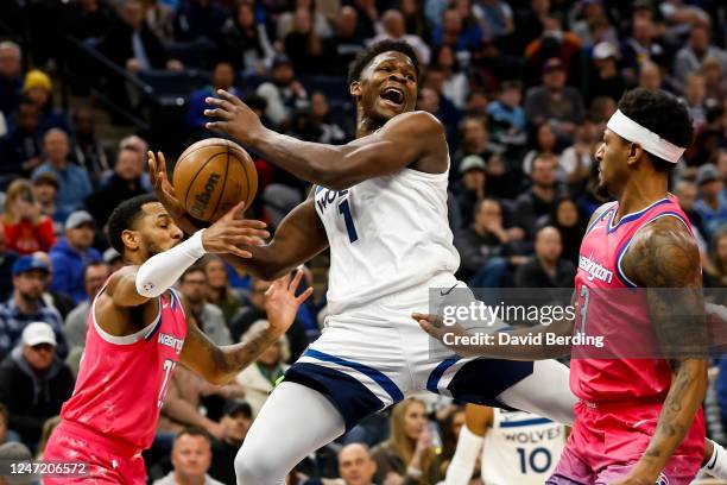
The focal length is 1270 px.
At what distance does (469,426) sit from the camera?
8141 mm

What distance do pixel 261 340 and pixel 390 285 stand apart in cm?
128

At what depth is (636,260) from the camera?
4680 millimetres

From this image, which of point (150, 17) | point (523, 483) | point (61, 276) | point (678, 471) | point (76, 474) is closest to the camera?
point (678, 471)

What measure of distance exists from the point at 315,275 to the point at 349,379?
7.61m

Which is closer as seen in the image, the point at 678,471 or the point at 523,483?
the point at 678,471

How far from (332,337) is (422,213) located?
2.14 ft

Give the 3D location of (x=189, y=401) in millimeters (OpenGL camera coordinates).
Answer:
(-1301, -1185, -9469)

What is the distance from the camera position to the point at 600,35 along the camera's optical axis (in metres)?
17.4

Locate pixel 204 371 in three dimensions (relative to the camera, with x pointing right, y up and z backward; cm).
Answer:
(-80, -65, -636)

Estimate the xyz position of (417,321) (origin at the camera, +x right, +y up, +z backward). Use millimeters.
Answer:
(224, -328, -5258)

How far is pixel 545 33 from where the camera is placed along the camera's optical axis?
16.8 metres

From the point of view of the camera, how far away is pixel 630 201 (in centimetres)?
488

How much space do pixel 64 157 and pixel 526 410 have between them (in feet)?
24.4

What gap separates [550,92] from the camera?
15.7 meters

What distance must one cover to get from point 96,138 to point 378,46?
25.9 feet

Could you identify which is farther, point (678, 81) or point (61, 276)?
point (678, 81)

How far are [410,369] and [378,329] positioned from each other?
0.69 ft

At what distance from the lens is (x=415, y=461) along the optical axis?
9281mm

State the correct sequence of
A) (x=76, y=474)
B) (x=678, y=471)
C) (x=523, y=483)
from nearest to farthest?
(x=678, y=471)
(x=76, y=474)
(x=523, y=483)

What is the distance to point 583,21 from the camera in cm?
1792

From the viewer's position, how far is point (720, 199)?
14.2 meters

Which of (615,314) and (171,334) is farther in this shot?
(171,334)
